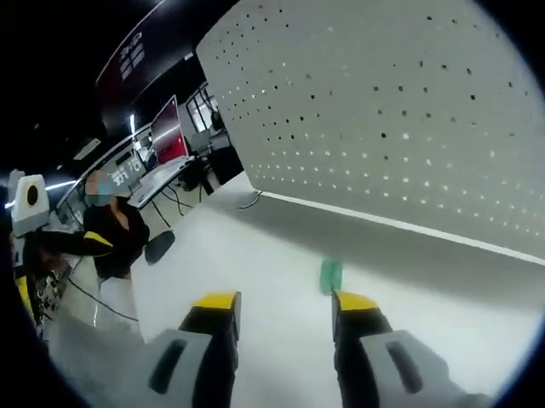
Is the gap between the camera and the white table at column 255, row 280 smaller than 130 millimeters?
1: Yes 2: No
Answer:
2
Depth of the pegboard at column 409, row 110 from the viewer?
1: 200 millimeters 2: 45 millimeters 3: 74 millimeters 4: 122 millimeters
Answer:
4
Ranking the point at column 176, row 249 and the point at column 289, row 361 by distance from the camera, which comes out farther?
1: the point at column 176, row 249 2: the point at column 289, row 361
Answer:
1
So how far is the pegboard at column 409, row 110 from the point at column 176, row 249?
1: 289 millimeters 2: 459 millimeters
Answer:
2
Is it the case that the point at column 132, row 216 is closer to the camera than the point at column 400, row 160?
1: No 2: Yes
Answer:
1
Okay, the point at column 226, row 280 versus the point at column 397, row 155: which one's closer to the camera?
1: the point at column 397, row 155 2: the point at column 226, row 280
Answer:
1
